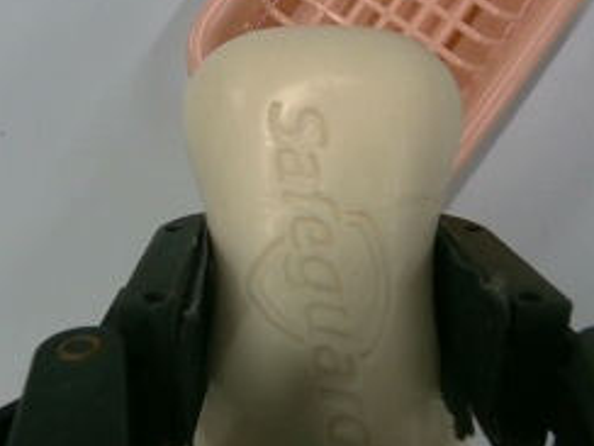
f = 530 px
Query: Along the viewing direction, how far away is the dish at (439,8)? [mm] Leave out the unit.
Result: 168
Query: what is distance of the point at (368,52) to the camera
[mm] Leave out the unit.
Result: 85
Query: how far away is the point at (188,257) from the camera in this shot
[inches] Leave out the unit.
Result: 3.3
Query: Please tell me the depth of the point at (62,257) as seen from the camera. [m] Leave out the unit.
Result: 0.178
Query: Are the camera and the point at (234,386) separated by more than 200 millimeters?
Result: no
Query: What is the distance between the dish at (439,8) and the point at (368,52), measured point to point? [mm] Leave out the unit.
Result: 99
